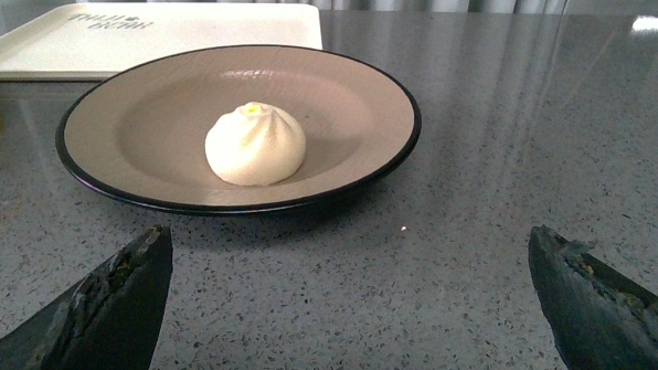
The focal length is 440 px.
Query: How far must I push the gripper forward so the fingertips line up with the plate at <131, 135>? Measure in cm. Use a full sentence.
Result: The axial distance from the jaws to the plate at <131, 135> is 17.6 centimeters.
Query: Which way is the plate at <131, 135> from the fingertips, left or right, and how far? Measure in cm. Use a full sentence.
Result: The arm's lateral step to align the jaws with the plate at <131, 135> is 12.3 centimeters left.
